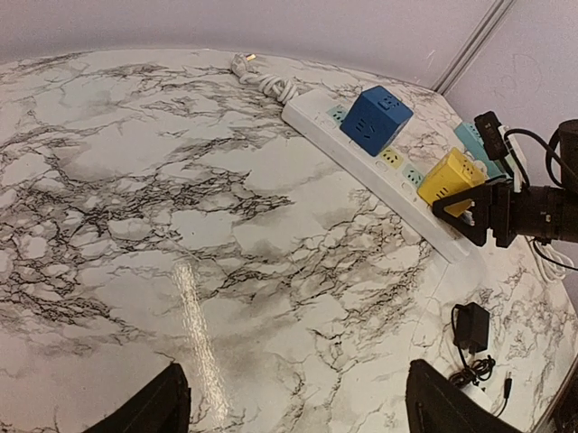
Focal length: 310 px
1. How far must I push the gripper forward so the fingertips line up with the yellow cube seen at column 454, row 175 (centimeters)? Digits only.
24
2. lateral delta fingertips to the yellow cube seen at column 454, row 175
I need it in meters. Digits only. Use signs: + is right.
0.18
